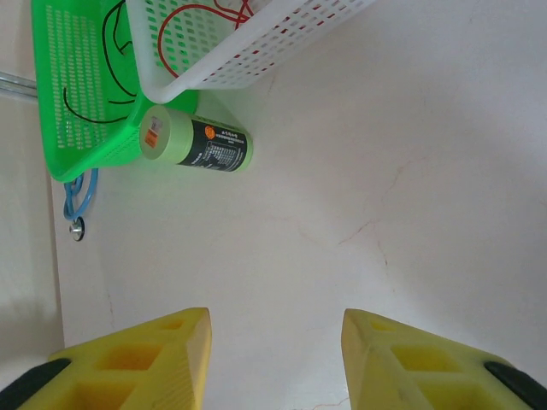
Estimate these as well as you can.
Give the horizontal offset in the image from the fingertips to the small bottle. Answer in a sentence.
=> My estimate is 8.5 cm left.
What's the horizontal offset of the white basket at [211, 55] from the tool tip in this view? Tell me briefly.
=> About 5.0 cm left, I think.
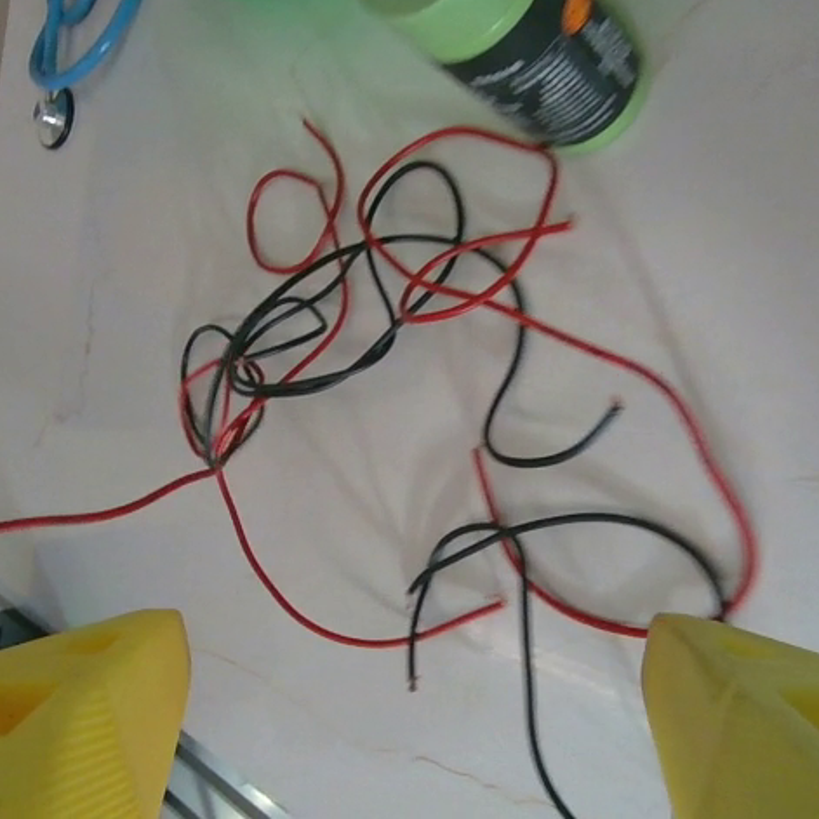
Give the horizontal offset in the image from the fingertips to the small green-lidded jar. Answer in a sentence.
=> My estimate is 3.5 cm right.
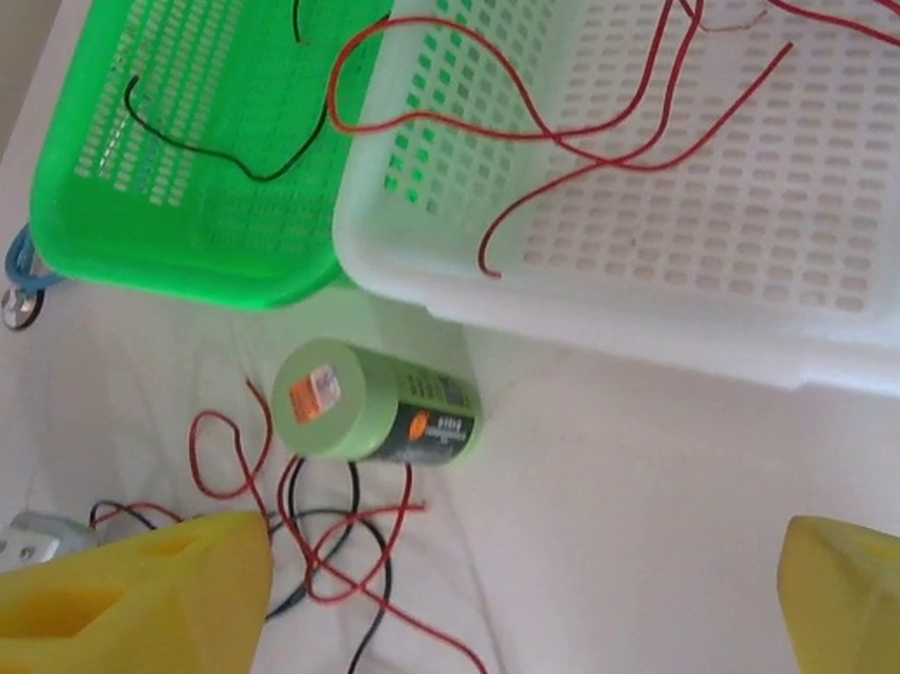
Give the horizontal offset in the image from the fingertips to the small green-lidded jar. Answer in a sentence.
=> My estimate is 7.0 cm left.
